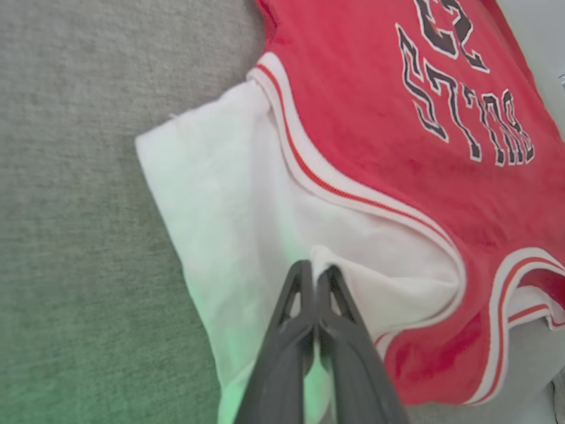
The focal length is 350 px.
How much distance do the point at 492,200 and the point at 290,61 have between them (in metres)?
0.149

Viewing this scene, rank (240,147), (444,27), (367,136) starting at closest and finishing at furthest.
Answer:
(240,147) < (367,136) < (444,27)

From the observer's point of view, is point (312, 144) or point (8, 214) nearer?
point (8, 214)

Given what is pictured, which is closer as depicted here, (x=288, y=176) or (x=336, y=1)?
(x=288, y=176)

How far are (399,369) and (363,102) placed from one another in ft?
0.376

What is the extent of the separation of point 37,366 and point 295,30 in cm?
14.1

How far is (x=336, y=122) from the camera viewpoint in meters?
0.142

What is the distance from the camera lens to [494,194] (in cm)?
20.4

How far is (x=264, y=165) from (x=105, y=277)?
5.7cm

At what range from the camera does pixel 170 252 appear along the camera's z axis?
0.107 m

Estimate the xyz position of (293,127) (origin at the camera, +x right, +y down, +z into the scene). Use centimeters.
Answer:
(0.4, -3.1, 12.9)

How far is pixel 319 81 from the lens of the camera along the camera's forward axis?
0.144 meters

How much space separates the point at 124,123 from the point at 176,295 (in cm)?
5.3

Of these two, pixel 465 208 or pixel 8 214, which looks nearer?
pixel 8 214

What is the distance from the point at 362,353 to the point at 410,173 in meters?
0.118

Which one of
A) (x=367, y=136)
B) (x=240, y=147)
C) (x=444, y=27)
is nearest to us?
(x=240, y=147)

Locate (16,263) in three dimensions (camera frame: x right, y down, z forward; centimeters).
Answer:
(-6.4, 1.3, 8.9)

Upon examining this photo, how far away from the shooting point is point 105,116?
0.348ft

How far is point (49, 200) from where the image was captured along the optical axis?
9.5 centimetres

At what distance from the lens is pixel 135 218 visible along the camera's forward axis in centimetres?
10.4

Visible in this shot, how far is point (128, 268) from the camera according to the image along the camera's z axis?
0.330 feet

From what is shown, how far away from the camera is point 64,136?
10.0 cm

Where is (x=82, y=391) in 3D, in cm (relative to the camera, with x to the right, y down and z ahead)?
(-5.0, 4.5, 9.0)
